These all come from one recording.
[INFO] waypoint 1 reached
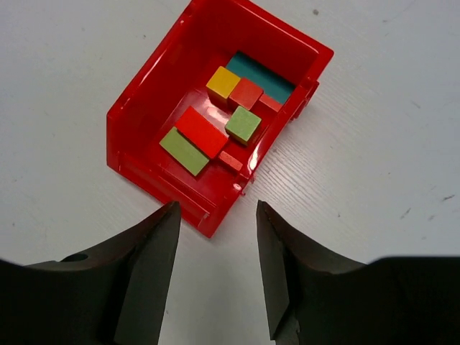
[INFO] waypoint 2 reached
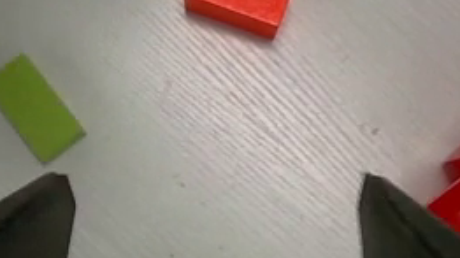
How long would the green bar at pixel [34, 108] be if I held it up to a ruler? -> 52 millimeters.
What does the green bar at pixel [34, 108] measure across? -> 26 millimeters.
